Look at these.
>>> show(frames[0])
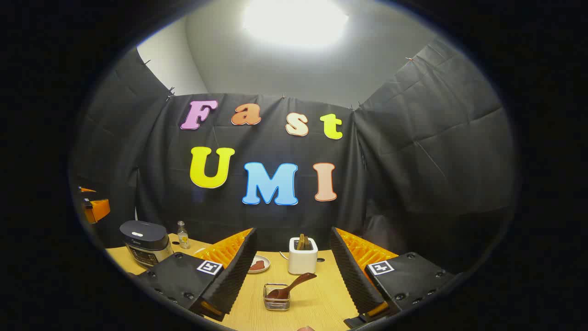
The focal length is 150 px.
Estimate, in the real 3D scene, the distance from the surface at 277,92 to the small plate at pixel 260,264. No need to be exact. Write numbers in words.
Three hundred twelve centimetres

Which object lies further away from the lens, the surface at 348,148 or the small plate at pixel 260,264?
The surface at 348,148

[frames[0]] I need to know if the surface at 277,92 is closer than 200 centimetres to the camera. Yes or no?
No

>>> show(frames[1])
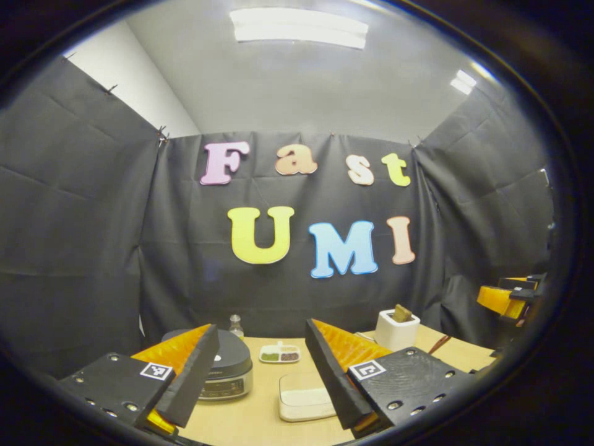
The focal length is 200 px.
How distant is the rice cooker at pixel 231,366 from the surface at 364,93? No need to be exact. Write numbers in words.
Three hundred twelve centimetres

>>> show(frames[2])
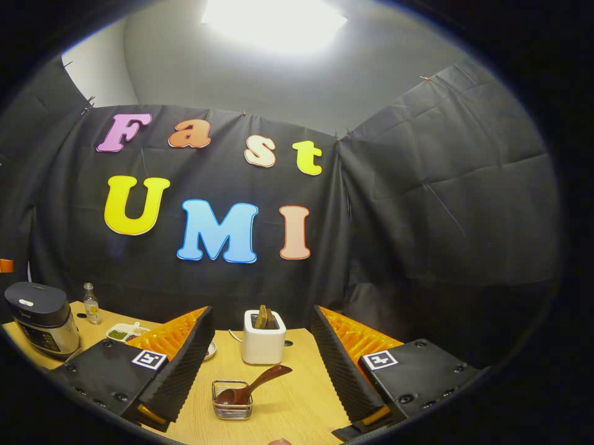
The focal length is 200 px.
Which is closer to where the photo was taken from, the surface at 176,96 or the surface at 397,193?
The surface at 397,193

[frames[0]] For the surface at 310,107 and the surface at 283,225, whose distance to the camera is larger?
The surface at 310,107

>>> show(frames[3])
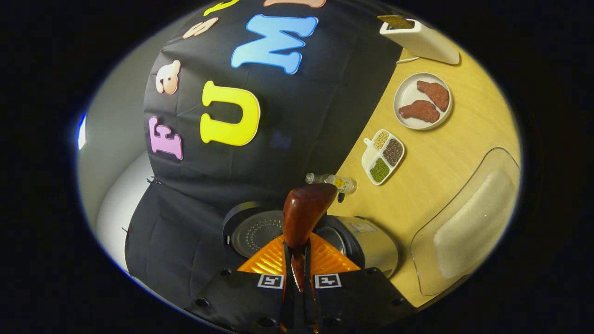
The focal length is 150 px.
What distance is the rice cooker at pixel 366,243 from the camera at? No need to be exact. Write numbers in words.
Twenty-three centimetres

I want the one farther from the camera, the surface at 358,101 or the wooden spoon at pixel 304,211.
The surface at 358,101

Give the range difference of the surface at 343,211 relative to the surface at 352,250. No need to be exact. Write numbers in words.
Thirty-eight centimetres

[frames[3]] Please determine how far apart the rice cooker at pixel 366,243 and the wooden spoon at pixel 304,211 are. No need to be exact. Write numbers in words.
Twenty-four centimetres

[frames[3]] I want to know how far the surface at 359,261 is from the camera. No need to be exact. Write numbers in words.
Twenty centimetres

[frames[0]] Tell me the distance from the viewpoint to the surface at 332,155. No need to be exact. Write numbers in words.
One hundred ten centimetres

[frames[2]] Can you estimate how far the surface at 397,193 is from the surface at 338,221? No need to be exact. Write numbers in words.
Thirty-eight centimetres

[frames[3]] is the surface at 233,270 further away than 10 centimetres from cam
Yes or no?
No

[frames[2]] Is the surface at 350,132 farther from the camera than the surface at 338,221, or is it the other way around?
The surface at 350,132

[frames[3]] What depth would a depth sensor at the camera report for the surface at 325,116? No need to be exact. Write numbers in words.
Fifty-seven centimetres

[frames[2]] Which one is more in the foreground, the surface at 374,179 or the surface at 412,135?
The surface at 412,135

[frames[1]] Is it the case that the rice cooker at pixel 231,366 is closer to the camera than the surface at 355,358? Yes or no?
No

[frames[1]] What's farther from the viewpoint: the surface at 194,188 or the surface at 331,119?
The surface at 331,119

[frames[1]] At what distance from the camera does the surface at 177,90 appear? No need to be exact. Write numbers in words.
One hundred ninety-one centimetres

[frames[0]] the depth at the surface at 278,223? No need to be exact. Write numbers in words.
Ninety centimetres

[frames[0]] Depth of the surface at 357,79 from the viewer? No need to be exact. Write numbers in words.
Two hundred centimetres

